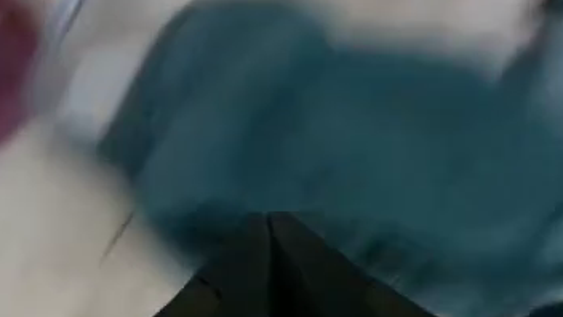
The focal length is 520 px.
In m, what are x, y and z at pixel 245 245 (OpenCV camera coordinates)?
(-0.006, 0.015, 0.089)

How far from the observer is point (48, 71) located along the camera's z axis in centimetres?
28.7

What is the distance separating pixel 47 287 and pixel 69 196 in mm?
52

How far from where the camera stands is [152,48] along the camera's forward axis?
1.050 ft

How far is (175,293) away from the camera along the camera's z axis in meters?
0.067

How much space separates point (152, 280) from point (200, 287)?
248 mm

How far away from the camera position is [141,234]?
30.3cm

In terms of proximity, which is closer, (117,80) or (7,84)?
(7,84)

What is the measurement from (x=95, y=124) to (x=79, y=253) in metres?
0.077

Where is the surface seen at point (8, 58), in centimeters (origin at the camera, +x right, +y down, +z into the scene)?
(-14.1, -5.2, 24.9)

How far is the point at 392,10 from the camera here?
426 mm

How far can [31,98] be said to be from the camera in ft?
0.921

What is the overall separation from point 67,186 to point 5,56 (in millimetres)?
80

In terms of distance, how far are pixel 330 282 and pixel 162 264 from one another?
0.249 meters

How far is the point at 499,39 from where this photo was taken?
19.08 inches

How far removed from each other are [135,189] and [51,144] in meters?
0.055

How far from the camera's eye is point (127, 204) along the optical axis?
301 mm

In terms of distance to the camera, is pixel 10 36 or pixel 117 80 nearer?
pixel 10 36

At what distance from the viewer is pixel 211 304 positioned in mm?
66

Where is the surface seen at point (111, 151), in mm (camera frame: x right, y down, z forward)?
(-102, -4, 298)
